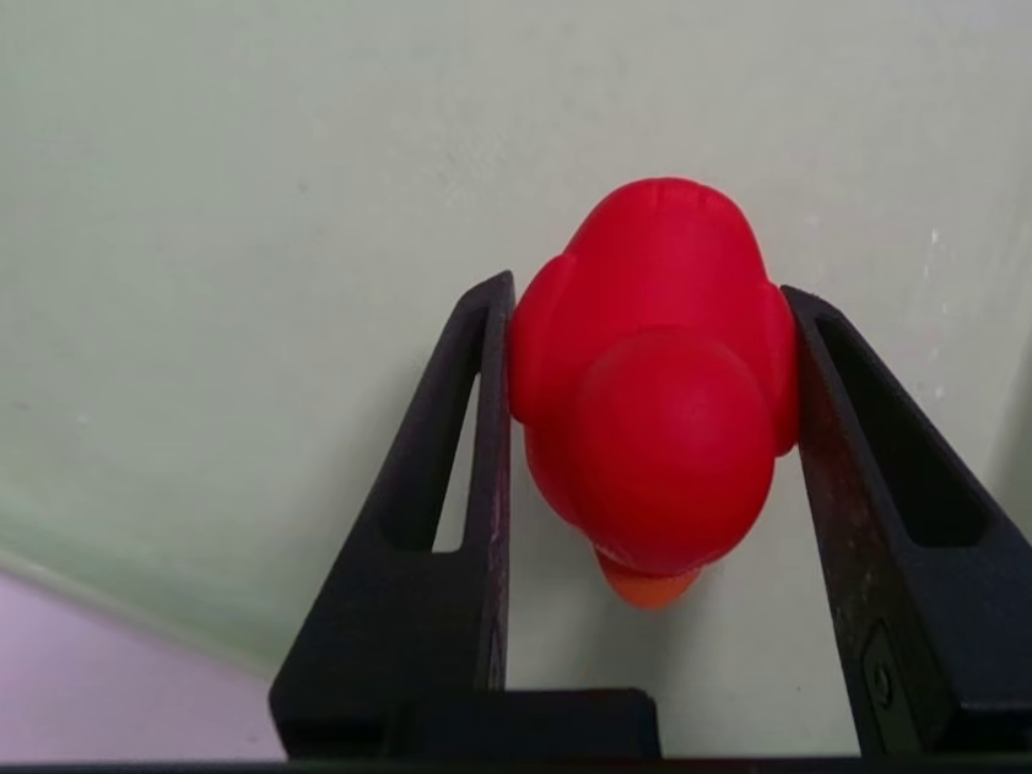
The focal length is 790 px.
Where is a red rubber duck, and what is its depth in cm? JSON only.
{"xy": [650, 367], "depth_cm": 10.7}
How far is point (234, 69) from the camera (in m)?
0.163
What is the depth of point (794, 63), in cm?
16.2
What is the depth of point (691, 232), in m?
0.124
